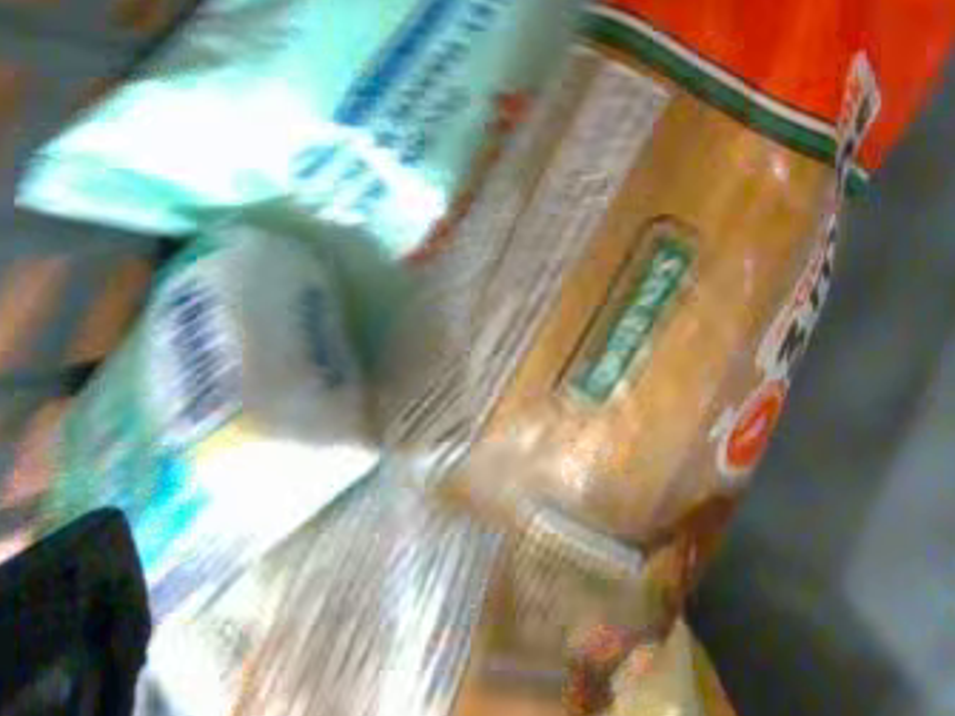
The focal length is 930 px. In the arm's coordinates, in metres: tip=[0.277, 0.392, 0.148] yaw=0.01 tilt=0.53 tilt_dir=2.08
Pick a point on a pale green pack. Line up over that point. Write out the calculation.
Pale green pack: pixel (334, 27)
Going straight down, the gripper lands at: (657, 430)
Offset right in the picture ≈ -0.065 m
Offset up in the picture ≈ 0.073 m
Picture right, in the arm's axes = (cos(yaw), sin(yaw)) = (cos(0.01), sin(0.01)) = (1.000, 0.010)
Picture up, in the arm's axes = (-sin(yaw), cos(yaw)) = (-0.010, 1.000)
Move = offset right × picture right + offset up × picture up = -0.065 × (1.000, 0.010) + 0.073 × (-0.010, 1.000) = (-0.066, 0.072) m
Target = tip + move = (0.277, 0.392) + (-0.066, 0.072) = (0.211, 0.464) m
Length of the move = √((-0.066)² + 0.072²) = 0.098 m
Lined up before the move (within 0.02 m)? 0.098 ≥ 0.02, so no
